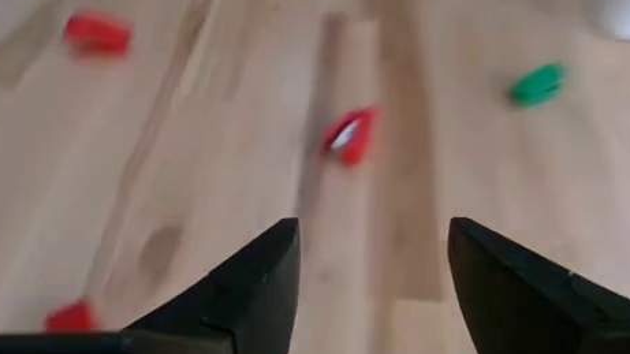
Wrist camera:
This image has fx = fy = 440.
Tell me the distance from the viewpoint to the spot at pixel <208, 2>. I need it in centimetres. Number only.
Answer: 35
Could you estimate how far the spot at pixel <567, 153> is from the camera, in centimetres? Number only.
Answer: 30
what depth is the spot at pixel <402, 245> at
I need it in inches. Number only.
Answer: 10
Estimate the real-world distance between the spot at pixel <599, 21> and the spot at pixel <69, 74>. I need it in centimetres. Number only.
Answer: 44
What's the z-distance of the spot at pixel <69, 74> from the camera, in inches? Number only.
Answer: 11
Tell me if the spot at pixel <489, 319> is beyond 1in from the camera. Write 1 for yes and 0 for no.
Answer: 1
